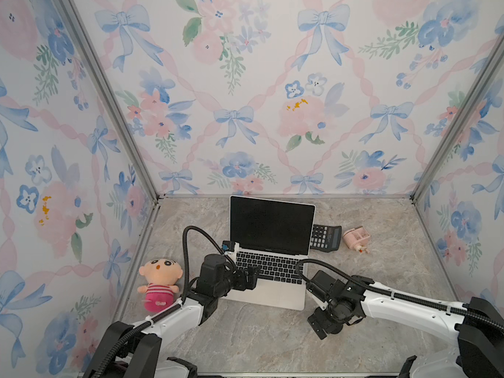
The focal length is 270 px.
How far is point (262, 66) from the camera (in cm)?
85.5
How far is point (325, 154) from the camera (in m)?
1.10
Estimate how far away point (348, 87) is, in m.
0.91
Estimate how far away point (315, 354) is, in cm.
81.8
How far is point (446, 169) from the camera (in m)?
1.06
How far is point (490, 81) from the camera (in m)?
0.84
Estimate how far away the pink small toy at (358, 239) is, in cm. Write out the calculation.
Physical size ≈ 11.0 cm
Edge pixels: (349, 229), (368, 249)
Size in the image = √((368 − 349)² + (249 − 229)²) = 28 px
Depth = focal length × physical size / size in the image = 270 × 11.0 / 28 = 106.1 cm
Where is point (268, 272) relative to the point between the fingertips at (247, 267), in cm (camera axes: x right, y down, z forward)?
6.9, 3.1, 8.2
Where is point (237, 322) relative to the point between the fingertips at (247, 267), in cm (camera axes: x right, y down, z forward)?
-3.2, 17.3, -1.6
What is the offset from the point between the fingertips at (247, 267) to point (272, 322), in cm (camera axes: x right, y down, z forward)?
8.1, 17.3, -1.7
